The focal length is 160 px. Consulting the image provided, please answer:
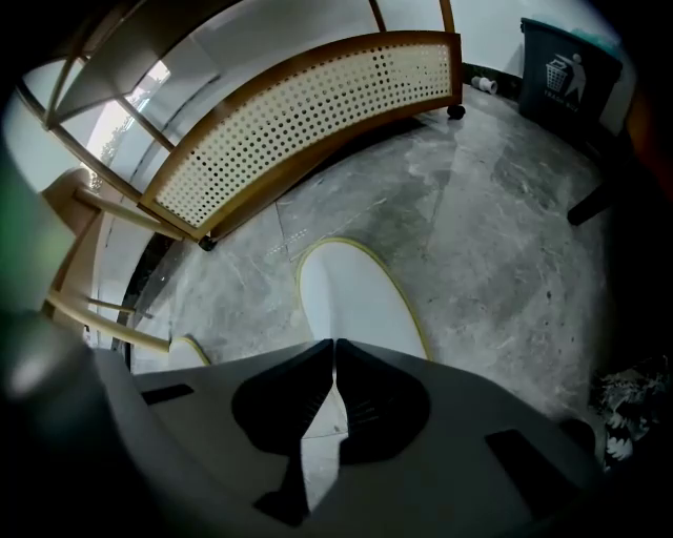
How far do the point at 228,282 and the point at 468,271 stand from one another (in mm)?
356

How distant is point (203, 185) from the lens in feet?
0.660

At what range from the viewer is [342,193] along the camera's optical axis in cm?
23.9

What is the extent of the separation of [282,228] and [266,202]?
84mm

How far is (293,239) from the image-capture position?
0.236 meters

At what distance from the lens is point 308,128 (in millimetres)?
195

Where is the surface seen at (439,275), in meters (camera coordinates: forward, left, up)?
(0.149, -0.107, -0.011)

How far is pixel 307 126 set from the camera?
0.628ft

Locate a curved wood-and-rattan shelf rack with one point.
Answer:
(304,116)

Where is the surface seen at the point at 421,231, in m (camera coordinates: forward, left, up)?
(0.174, -0.101, 0.040)

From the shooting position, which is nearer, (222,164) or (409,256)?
(409,256)

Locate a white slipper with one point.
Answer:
(359, 294)

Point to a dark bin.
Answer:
[568, 68]

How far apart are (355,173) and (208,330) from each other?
1.257 ft

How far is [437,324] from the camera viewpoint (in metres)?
0.133

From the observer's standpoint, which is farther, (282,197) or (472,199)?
(282,197)

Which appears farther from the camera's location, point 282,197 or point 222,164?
point 282,197

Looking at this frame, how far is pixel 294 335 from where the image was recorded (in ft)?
0.574

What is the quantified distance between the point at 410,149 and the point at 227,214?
1.184 feet

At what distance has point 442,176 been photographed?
19.2 cm
